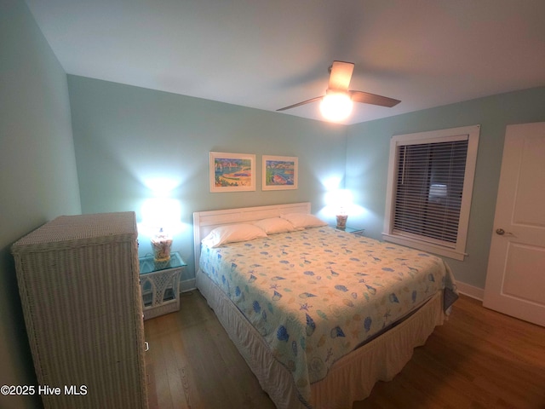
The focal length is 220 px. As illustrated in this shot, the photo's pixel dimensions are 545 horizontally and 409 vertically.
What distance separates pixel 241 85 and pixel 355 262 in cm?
216

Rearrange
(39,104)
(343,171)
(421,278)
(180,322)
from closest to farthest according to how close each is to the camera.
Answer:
(39,104), (421,278), (180,322), (343,171)

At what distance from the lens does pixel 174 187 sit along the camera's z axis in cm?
276

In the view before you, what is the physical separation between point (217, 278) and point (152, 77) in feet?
6.96

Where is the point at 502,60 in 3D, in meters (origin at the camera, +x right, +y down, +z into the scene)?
(1.85, -1.16, 1.79)

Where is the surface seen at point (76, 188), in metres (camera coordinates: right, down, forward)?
(-1.90, -0.15, 2.15)

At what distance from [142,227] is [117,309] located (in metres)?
1.86

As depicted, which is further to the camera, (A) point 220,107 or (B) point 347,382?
(A) point 220,107

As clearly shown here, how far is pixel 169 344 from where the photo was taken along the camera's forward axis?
2.08m

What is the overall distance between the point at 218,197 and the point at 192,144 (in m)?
0.76

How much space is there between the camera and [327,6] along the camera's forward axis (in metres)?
1.25

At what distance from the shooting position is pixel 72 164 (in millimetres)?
2092

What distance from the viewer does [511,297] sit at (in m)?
2.53

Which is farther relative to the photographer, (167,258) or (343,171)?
(343,171)

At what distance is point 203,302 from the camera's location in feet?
9.02

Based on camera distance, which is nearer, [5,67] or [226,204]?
[5,67]

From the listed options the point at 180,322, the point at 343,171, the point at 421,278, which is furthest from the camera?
the point at 343,171

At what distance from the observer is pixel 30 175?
1118mm

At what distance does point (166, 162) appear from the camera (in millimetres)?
2676

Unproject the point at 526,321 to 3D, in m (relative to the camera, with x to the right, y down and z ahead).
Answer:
(2.79, 1.29, 2.44)

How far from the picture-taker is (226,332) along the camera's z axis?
2.23m

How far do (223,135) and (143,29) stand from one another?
1575 millimetres

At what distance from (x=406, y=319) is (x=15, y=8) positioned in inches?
125
